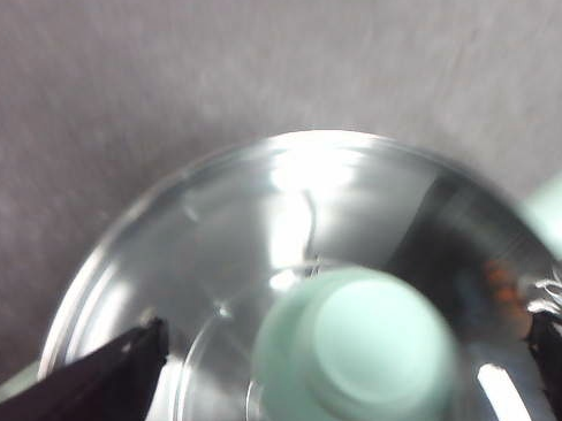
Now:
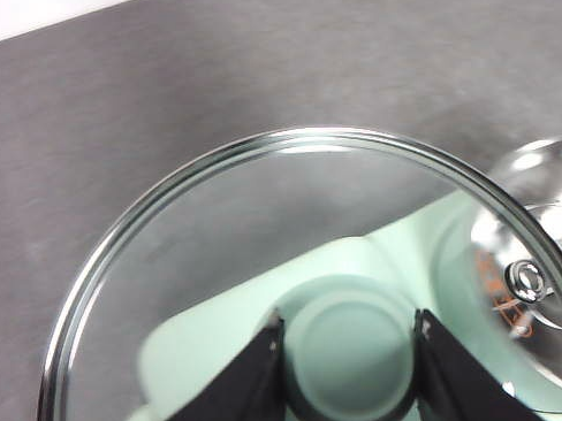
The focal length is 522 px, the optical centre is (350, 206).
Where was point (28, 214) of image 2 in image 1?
out of view
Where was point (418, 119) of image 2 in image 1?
[145, 155]
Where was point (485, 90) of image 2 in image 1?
[242, 98]
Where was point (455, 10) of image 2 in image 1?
[192, 1]
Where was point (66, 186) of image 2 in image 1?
out of view
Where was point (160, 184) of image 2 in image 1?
moved
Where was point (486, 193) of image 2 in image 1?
moved
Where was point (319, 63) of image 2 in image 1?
out of view
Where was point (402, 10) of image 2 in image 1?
[114, 11]
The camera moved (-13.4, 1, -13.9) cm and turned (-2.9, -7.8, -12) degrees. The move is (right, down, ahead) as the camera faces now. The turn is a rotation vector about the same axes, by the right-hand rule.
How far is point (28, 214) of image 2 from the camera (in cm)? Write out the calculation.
In image 1: out of view, so can't triangulate
Depth by eye ≈ 41.0 cm
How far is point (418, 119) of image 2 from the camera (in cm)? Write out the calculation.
In image 1: (145, 155)
Lens distortion: small
Without the rotation = (145, 155) rotated by (2.9, 7.8, 12) degrees = (239, 98)
Parallax in x = 239 − 418 = -179 px
Pixels from centre = 239 − 350 = -111 px
Depth = (focal length × move right − pixels from centre × move ahead) ÷ parallax = (522 × (-13.4) − (-111) × (-13.9)) ÷ (-179) = (-6994.8 − 1542.9) ÷ (-179) = -8537.7 ÷ (-179) = 47.7 cm
